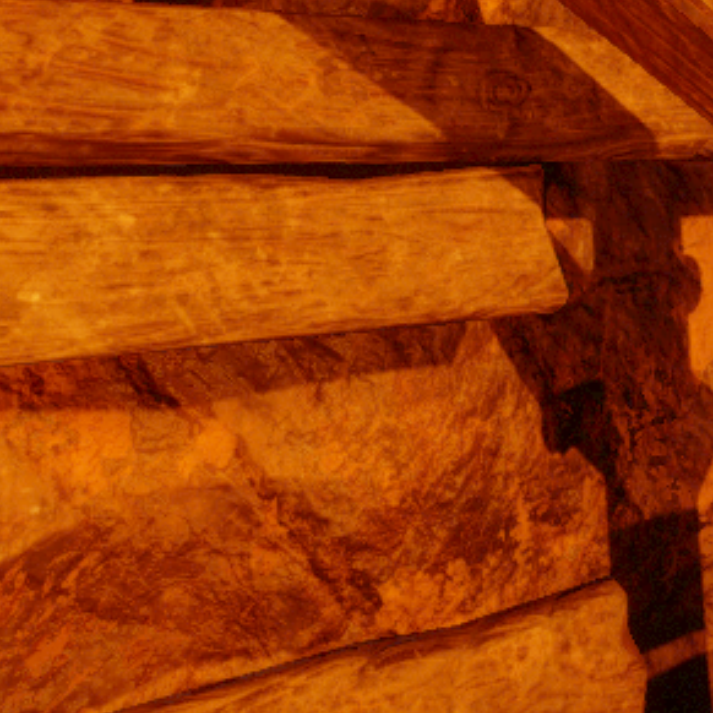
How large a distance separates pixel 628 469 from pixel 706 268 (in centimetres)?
55

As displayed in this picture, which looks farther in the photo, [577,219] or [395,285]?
[577,219]

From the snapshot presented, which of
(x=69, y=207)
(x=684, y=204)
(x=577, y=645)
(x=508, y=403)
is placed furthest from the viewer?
(x=684, y=204)

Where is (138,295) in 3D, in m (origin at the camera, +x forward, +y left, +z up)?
(1.13, 0.30, 0.10)

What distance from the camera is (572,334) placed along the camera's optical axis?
5.95 feet

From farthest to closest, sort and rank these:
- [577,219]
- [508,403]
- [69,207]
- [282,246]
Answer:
[577,219]
[508,403]
[282,246]
[69,207]

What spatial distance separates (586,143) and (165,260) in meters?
0.78

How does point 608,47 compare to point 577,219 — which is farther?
point 577,219

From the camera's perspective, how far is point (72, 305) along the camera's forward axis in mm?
1108

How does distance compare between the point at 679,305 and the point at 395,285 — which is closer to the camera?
the point at 395,285

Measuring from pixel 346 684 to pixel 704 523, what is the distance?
47.4 inches

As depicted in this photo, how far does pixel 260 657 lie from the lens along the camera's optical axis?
60.7 inches

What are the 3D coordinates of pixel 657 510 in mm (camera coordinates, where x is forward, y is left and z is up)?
(1956, -747, -364)

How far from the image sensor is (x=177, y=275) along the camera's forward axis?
1.15 metres

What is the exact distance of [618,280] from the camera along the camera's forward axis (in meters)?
1.87

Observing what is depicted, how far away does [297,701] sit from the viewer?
1172mm

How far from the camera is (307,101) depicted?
121cm

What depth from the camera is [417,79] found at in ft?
4.16

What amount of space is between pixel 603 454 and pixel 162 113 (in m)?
1.28

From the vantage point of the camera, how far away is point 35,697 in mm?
1384

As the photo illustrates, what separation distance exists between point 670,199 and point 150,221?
4.42ft

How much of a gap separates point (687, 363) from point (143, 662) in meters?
1.36

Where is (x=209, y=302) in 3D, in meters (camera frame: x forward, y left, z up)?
(1.16, 0.21, 0.09)
